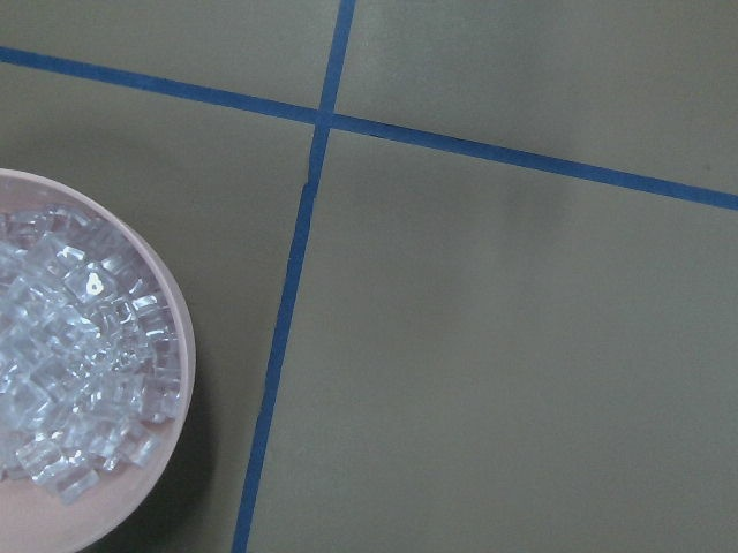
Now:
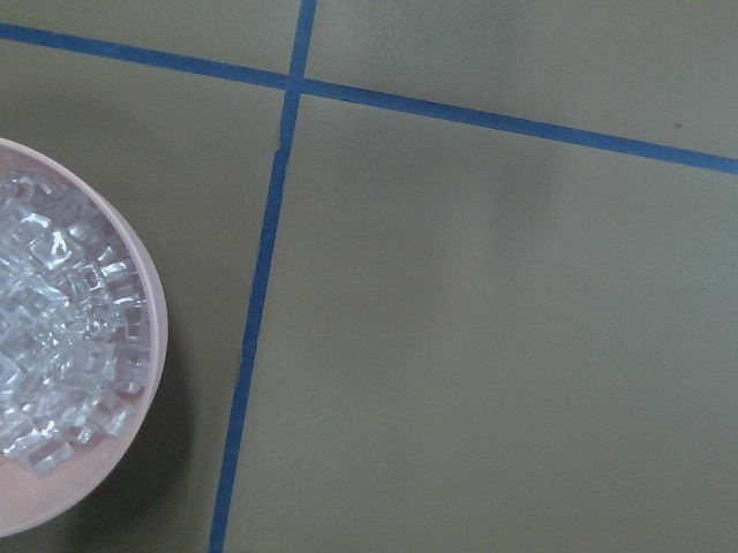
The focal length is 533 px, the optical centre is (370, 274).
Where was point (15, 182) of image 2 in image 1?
[51, 214]
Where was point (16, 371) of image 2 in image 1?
[47, 400]
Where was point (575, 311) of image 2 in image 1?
[598, 349]
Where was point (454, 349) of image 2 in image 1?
[476, 384]
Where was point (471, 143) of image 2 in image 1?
[497, 180]
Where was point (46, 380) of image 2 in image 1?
[76, 409]
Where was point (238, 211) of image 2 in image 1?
[265, 242]
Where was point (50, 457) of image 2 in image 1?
[76, 484]
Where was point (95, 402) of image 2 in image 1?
[122, 432]
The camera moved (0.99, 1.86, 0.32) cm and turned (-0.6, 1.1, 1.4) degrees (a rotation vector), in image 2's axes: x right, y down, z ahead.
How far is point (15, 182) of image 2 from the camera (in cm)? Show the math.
In image 1: (51, 214)
Lens distortion: small
Without the rotation = (51, 214) rotated by (0.6, -1.1, -1.4) degrees = (35, 216)
Parallax in y = 216 - 182 = 34 px
Pixels from centre = 216 - 274 = -58 px
Depth = (focal length * move down - pixels from centre * move ahead) / parallax = (533 * 1.86 - (-58) * 0.32) / 34 = (991.38 - (-18.56)) / 34 = 1009.94 / 34 = 29.7 cm
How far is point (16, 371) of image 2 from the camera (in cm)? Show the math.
In image 1: (47, 400)
Lens distortion: small
Without the rotation = (47, 400) rotated by (0.6, -1.1, -1.4) degrees = (37, 404)
Parallax in y = 404 - 371 = 33 px
Pixels from centre = 404 - 274 = 130 px
Depth = (focal length * move down - pixels from centre * move ahead) / parallax = (533 * 1.86 - 130 * 0.32) / 33 = (991.38 - 41.6) / 33 = 949.78 / 33 = 28.8 cm
